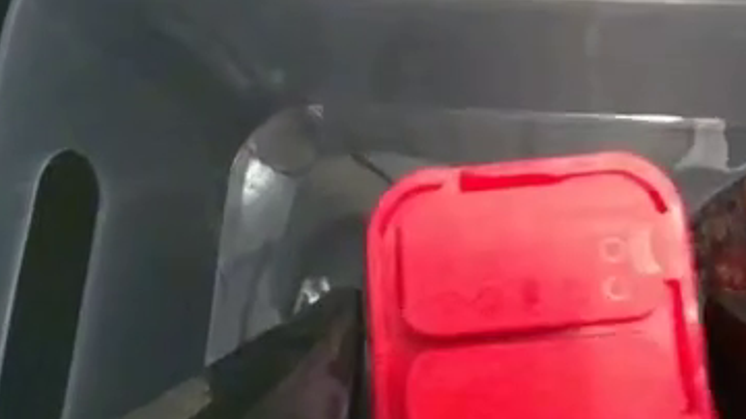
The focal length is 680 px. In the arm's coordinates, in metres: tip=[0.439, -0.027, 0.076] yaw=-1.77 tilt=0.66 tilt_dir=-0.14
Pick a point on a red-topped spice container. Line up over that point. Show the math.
Red-topped spice container: pixel (541, 343)
Where the gripper would land: (538, 319)
Offset right in the image: about 0.000 m
Offset up in the image: about -0.006 m
Image right, in the arm's axes = (cos(yaw), sin(yaw)) = (cos(-1.77), sin(-1.77)) = (-0.198, -0.980)
Image up, in the arm's axes = (-sin(yaw), cos(yaw)) = (0.980, -0.198)
Move = offset right * image right + offset up * image up = 0.000 * (-0.198, -0.980) + (-0.006) * (0.980, -0.198) = (-0.006, 0.001) m
New position = tip + move = (0.439, -0.027) + (-0.006, 0.001) = (0.433, -0.026) m
Length of the move = sqrt((-0.006)^2 + 0.001^2) = 0.006 m
Lined up already (within 0.02 m)? 0.006 < 0.02, so yes
